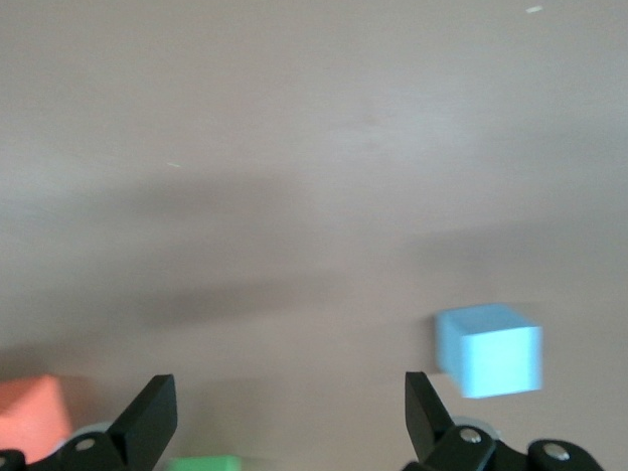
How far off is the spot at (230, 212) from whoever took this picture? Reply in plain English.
Along the camera's viewing axis, the spot at (230, 212) is 344 mm out.
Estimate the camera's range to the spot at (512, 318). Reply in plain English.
The spot at (512, 318) lies at roughly 343 mm from the camera.
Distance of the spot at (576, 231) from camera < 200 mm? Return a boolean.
false
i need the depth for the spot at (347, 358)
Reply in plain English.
In this image, the depth of the spot at (347, 358) is roughly 377 mm.
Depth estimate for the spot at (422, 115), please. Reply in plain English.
The camera's distance to the spot at (422, 115) comes out to 342 mm.
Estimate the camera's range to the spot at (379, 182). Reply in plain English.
From where the picture was taken, the spot at (379, 182) is about 349 mm away.
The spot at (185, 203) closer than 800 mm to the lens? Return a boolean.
true
